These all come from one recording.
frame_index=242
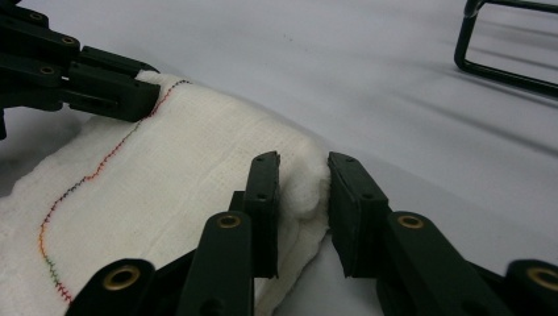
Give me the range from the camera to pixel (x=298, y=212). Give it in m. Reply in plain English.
From where the picture was taken, pixel (x=298, y=212) is about 0.086 m away.
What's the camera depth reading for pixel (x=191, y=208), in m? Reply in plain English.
Pixel (x=191, y=208) appears at a camera distance of 0.094 m.
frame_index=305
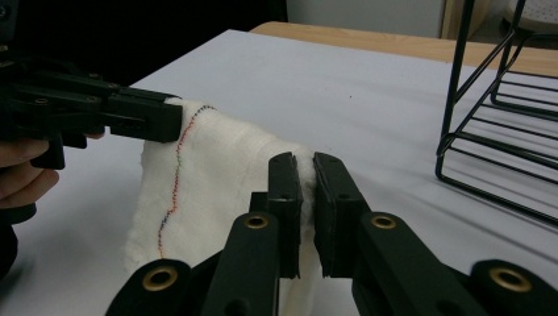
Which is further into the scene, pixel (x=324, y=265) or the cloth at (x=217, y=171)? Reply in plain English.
In this photo, of pixel (x=324, y=265) and the cloth at (x=217, y=171), the more distant one is the cloth at (x=217, y=171).
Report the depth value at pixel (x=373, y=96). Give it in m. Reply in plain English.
The depth of pixel (x=373, y=96) is 0.300 m.
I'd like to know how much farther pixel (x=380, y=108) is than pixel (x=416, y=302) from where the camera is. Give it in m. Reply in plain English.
The depth of pixel (x=380, y=108) minus the depth of pixel (x=416, y=302) comes out to 0.237 m.
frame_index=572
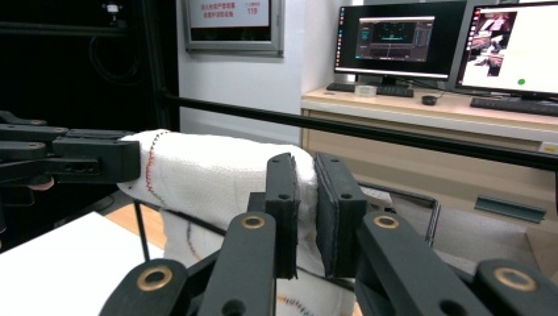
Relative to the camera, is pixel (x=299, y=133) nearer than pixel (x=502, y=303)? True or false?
False.
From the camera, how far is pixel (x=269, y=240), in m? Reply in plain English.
From the lens, pixel (x=269, y=240) is about 0.061 m away.
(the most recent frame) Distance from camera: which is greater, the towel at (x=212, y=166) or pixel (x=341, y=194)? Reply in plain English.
Depth comparison of the towel at (x=212, y=166) and pixel (x=341, y=194): the farther is the towel at (x=212, y=166).
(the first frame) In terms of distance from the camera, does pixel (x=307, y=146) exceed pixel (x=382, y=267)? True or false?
True.
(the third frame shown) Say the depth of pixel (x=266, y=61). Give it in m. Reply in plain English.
The depth of pixel (x=266, y=61) is 1.431 m.
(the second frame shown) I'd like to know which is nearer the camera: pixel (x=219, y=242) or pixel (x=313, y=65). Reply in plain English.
When pixel (x=219, y=242) and pixel (x=313, y=65) are compared by distance to the camera, the closer is pixel (x=219, y=242).
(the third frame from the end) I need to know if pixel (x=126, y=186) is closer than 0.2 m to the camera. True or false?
True.
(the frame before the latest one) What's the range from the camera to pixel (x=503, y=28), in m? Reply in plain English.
The distance between the lens and pixel (x=503, y=28) is 1.492 m.
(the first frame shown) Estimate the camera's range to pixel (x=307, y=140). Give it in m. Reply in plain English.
The range from the camera to pixel (x=307, y=140) is 0.100 m.
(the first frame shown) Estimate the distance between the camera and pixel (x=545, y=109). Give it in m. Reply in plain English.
Looking through the camera, pixel (x=545, y=109) is about 0.108 m away.
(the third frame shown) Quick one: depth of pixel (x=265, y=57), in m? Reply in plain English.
In camera coordinates, pixel (x=265, y=57) has a depth of 1.429 m.
